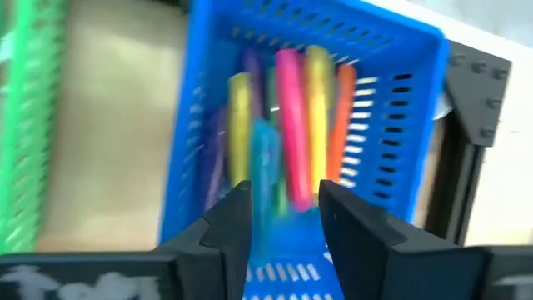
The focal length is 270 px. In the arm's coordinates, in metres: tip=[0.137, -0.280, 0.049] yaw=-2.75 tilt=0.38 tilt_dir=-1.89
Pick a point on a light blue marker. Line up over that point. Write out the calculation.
Light blue marker: at (266, 167)
Going straight down, the gripper lands at: (275, 183)
Offset right in the picture ~ -0.004 m
Offset up in the picture ~ 0.008 m
Picture right, in the arm's axes = (cos(yaw), sin(yaw)) = (cos(-2.75), sin(-2.75)) = (-0.924, -0.382)
Picture up, in the arm's axes = (-sin(yaw), cos(yaw)) = (0.382, -0.924)
Move = offset right * picture right + offset up * picture up = -0.004 * (-0.924, -0.382) + 0.008 * (0.382, -0.924) = (0.007, -0.006) m
Target = tip + move = (0.137, -0.280) + (0.007, -0.006) = (0.144, -0.286) m
Length of the move = sqrt(0.007**2 + (-0.006)**2) = 0.009 m
Already lined up (within 0.02 m)? 0.009 < 0.02, so yes
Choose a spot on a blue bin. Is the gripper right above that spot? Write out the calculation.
Blue bin: at (310, 117)
Going straight down, the gripper lands at: (275, 183)
Offset right in the picture ~ 0.023 m
Offset up in the picture ~ 0.032 m
Picture right, in the arm's axes = (cos(yaw), sin(yaw)) = (cos(-2.75), sin(-2.75)) = (-0.924, -0.382)
Picture up, in the arm's axes = (-sin(yaw), cos(yaw)) = (0.382, -0.924)
Move = offset right * picture right + offset up * picture up = 0.023 * (-0.924, -0.382) + 0.032 * (0.382, -0.924) = (-0.009, -0.038) m
Target = tip + move = (0.137, -0.280) + (-0.009, -0.038) = (0.128, -0.318) m
Length of the move = sqrt((-0.009)**2 + (-0.038)**2) = 0.039 m
Lined up (within 0.02 m)? 0.039 >= 0.02, so no
